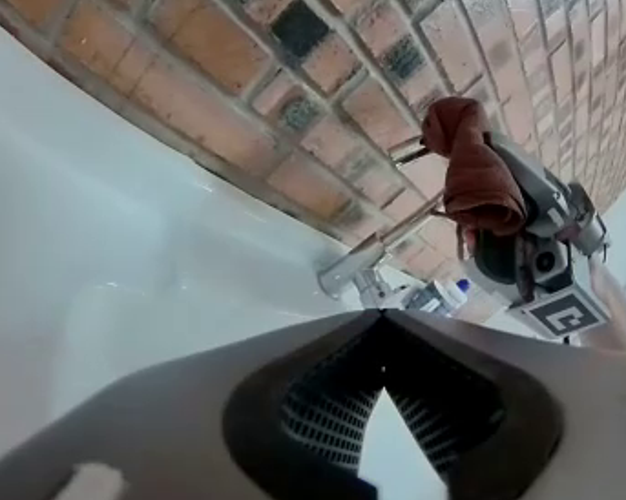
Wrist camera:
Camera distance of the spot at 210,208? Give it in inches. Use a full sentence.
From the lens, the spot at 210,208 is about 11.5 inches away.
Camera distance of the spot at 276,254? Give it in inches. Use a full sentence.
From the lens, the spot at 276,254 is about 13.9 inches away.
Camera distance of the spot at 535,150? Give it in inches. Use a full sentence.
From the lens, the spot at 535,150 is about 15.9 inches away.
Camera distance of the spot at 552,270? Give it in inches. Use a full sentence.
From the lens, the spot at 552,270 is about 6.5 inches away.
